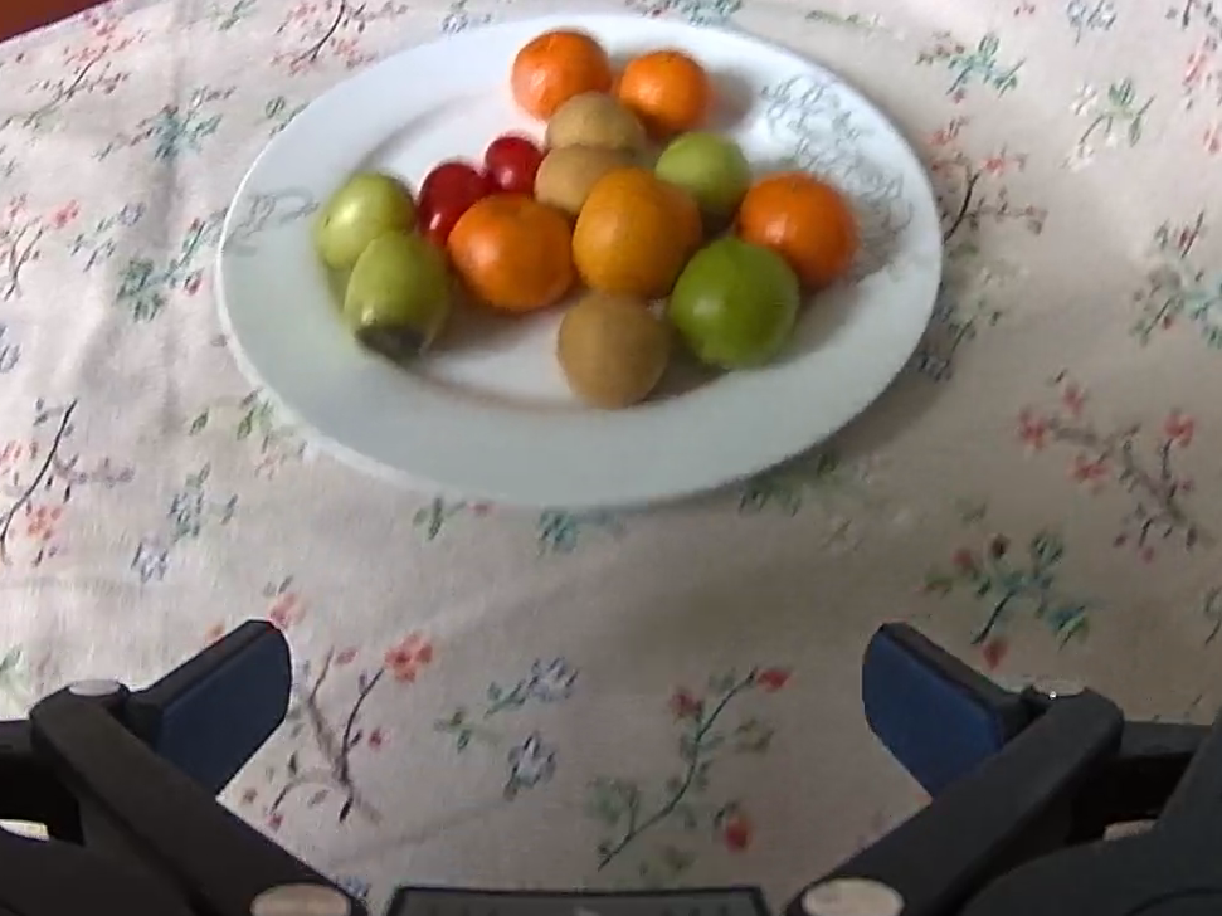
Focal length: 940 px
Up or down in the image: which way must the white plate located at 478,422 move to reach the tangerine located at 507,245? up
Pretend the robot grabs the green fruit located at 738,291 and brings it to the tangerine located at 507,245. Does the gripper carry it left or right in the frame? left
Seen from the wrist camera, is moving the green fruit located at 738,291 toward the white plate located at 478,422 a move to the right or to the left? left
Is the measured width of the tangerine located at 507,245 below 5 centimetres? yep
